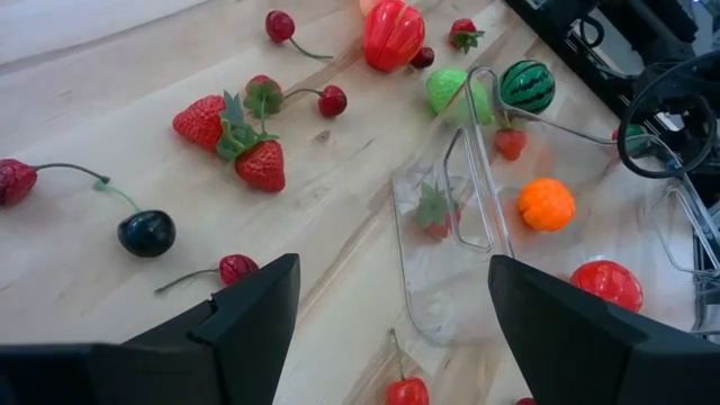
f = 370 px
Swiping the dark cherry seen at (146, 230) toward the gripper: right or left, from the camera's view? Answer in JSON.
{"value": "right"}

If you kept only the pixel columns with index below width / 2, would the dark cherry seen at (146, 230) still be visible? Answer in JSON.
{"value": "yes"}

Are both of these false from the camera's view: 'the red cherry seen at (278, 21) is right of the gripper' and 'the gripper is left of the red cherry seen at (278, 21)'? Answer in JSON.
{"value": "yes"}

If two balls were rolled at equal speed straight from the camera, one to the red cherry seen at (278, 21) and one to the dark cherry seen at (146, 230), which object would be hit first, the dark cherry seen at (146, 230) or the red cherry seen at (278, 21)? Answer in JSON.
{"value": "the dark cherry"}

In top-left-origin pixel coordinates, would checking whether the y of the red strawberry seen at (196, 123) is below the y of the red cherry seen at (278, 21) numerically return true? Answer in JSON.
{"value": "no"}

